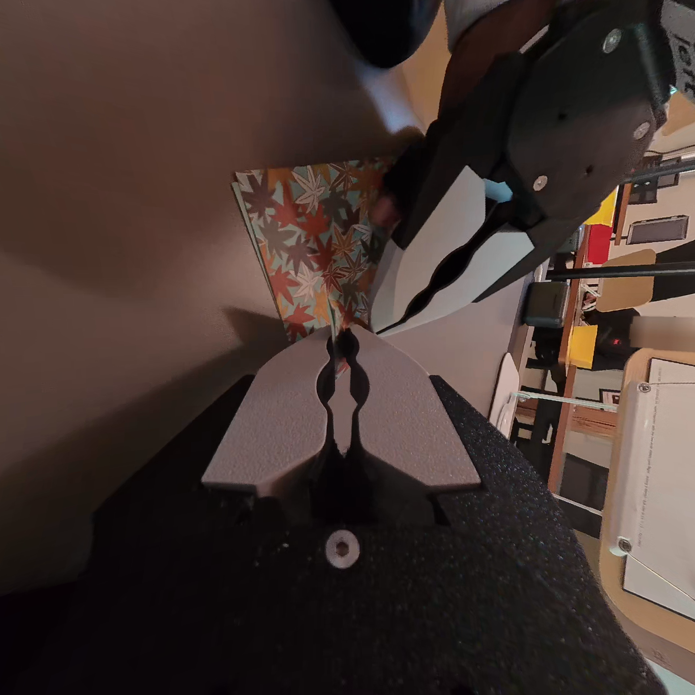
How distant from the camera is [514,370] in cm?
51.6

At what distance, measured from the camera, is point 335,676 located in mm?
38

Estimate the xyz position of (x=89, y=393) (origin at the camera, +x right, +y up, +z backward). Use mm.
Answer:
(-74, -13, -83)

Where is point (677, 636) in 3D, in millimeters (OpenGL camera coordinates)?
(353, -308, -312)

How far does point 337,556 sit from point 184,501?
3.3 centimetres

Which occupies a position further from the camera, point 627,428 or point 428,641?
point 627,428

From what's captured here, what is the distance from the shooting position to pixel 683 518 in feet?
1.090

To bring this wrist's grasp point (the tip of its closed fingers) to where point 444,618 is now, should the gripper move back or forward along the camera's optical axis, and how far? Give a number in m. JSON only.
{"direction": "back", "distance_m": 0.102}

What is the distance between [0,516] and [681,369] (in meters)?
0.599

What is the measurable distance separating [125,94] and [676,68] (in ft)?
0.592

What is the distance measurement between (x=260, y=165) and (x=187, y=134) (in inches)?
1.06

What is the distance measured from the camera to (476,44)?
12.8 centimetres

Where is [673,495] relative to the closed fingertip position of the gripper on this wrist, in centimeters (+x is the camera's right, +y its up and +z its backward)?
(38.2, -18.1, -19.6)

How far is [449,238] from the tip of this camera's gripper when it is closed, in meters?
0.066

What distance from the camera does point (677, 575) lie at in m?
0.322

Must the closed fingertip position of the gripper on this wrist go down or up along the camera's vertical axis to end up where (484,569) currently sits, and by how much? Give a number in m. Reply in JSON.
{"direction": "down", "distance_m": 0.045}

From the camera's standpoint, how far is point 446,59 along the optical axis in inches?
8.29

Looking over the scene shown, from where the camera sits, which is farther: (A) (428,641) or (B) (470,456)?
(B) (470,456)

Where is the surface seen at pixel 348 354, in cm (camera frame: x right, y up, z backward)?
(0.0, -0.3, -12.3)

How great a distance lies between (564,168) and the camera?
122 millimetres

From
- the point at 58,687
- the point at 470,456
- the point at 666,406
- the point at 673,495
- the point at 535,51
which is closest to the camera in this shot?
the point at 58,687

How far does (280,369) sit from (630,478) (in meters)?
0.470

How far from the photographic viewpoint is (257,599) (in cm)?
4.4

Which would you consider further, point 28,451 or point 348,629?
point 28,451

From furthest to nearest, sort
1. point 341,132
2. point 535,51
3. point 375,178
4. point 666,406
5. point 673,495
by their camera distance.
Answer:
point 666,406 > point 673,495 > point 375,178 > point 341,132 > point 535,51

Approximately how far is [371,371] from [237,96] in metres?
0.109

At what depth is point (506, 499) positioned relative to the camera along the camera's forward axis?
6.2cm
